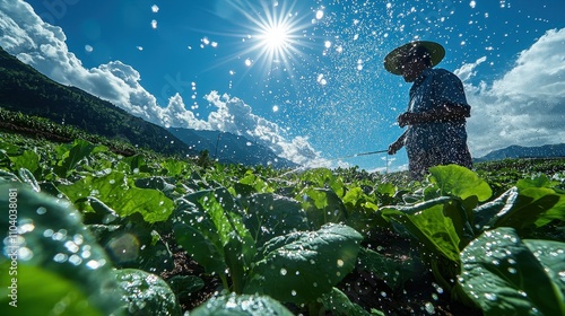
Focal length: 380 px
[request] Depth check: is the straw hat seen at (409,49) in front of point (441,152) from the camera's point of view?
[reply] no
[request] Report the depth value at the dark blue shirt seen at (429,99). Reply in plain English.
[reply] The distance from the camera to the dark blue shirt seen at (429,99) is 7.6 feet.
[request] Say how much deeper point (422,138) sits than the large leafy plant seen at (264,245). Reply in plain English.
[reply] The depth of point (422,138) exceeds that of the large leafy plant seen at (264,245) by 5.7 feet.
[request] distance from the straw hat seen at (409,49) to point (451,236)? Reply in plain English.
[reply] The 3D distance between the straw hat seen at (409,49) and point (451,236) comes to 7.9 feet.
